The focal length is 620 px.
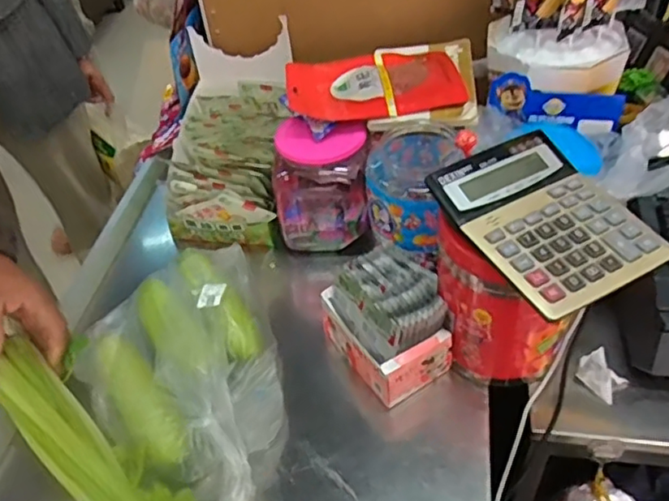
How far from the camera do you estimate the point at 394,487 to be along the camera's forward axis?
62.2cm

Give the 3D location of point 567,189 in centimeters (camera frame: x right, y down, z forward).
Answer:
(22.3, -5.9, 59.3)

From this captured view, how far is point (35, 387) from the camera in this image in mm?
648

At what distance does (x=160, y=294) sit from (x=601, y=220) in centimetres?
50.9

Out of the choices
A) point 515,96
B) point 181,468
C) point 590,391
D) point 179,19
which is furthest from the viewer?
point 179,19

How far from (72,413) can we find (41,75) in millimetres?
785

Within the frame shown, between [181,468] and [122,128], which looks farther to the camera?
[122,128]

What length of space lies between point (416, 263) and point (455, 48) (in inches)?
14.43

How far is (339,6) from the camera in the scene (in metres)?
0.903

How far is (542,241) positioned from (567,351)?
200 mm

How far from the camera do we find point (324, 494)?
0.628 metres

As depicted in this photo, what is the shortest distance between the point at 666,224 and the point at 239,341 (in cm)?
48.7

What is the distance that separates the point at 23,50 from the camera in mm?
1122

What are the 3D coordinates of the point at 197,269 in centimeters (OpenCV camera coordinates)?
(-17.7, 2.5, 79.7)

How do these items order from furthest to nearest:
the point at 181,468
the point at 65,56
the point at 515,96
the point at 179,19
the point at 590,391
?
the point at 65,56, the point at 179,19, the point at 515,96, the point at 590,391, the point at 181,468

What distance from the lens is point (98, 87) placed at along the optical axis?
1.338 metres

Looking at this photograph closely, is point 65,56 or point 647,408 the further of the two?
point 65,56

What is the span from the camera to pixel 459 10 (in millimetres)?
852

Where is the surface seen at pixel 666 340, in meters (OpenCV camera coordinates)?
(0.341, 0.092, 0.634)

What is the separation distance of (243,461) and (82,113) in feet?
3.298

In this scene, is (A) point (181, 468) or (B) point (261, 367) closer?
(A) point (181, 468)

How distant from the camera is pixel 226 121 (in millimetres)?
932

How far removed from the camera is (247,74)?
0.946m
